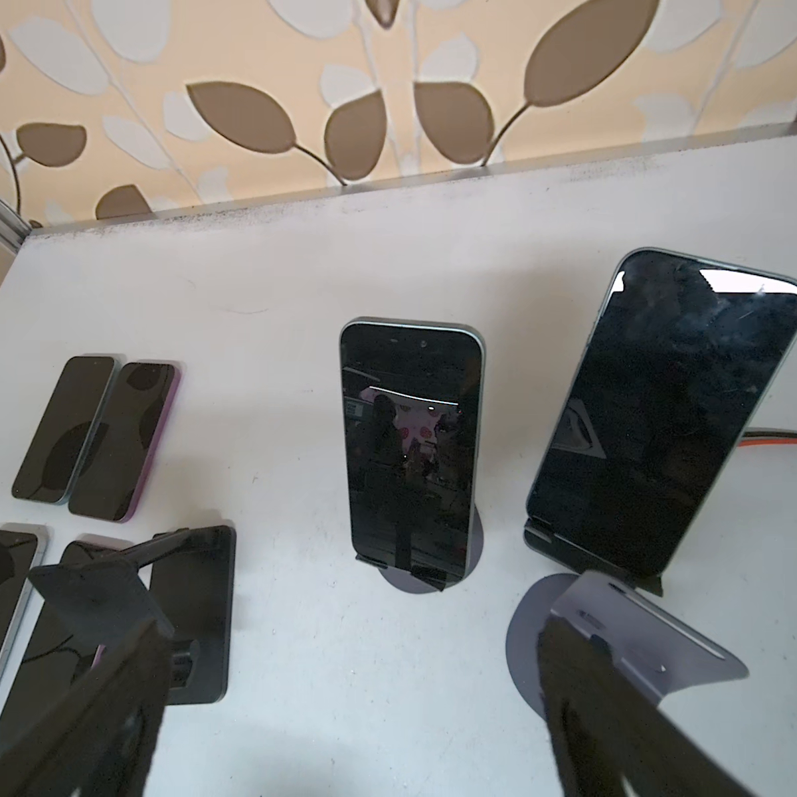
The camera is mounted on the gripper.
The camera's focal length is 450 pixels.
Q1. Were the purple phone seen at [135, 408] moved across to the gripper's other side, would it appear right of the gripper in the image?
A1. Yes

Q2. Say the black stand seen at [95, 593] is blown leftward. Does it drift toward the middle or the edge of the image?
A2. The edge

Q3. Where should a robot be, right or left of the black stand seen at [95, 593], to pull it away from the side edge of the picture it's nearest?
A3. Right

